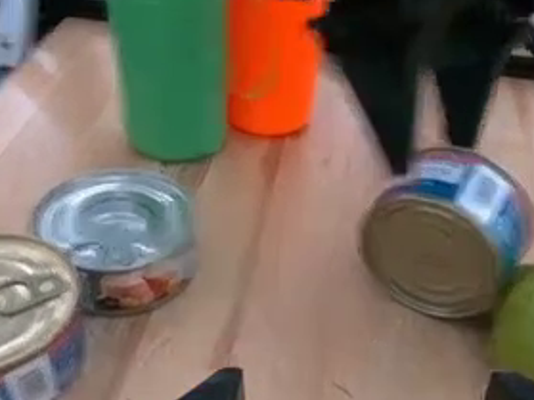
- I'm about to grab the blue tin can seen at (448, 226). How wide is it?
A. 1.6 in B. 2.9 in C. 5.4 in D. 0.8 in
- B
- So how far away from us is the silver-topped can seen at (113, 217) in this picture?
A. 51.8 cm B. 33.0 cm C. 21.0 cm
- B
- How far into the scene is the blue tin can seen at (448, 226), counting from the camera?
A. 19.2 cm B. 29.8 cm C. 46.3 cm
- B
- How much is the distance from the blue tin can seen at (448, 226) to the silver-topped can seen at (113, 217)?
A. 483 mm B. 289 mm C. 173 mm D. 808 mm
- C
